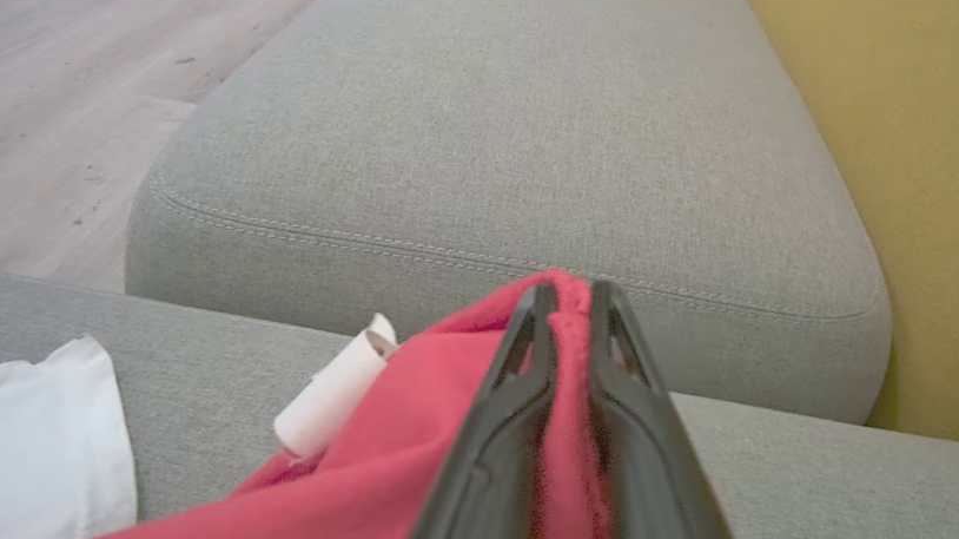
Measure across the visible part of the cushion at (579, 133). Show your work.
Real size ≈ 51.0 cm
Edge pixels: (234, 74), (840, 179)
Size in pixels = √((840 - 234)² + (179 - 74)²) = 615 px
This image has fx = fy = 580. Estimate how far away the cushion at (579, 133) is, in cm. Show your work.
Distance from the camera = focal length × real size / size in pixels = 580 × 51.0 / 615 = 48.1 cm
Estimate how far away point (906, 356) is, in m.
0.439
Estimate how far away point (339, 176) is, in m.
0.383
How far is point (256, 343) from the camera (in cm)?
25.4
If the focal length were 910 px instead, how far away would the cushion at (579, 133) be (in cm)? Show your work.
Distance from the camera = focal length × real size / size in pixels = 910 × 51.0 / 615 = 75.5 cm
